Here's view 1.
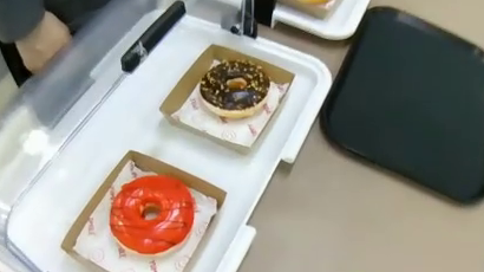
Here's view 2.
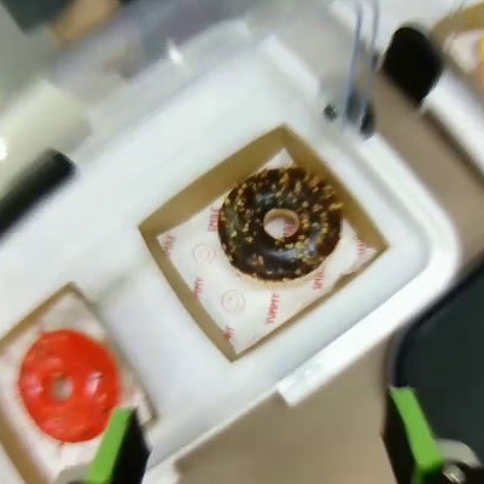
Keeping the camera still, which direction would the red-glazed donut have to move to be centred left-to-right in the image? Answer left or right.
Right.
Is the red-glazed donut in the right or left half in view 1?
Left.
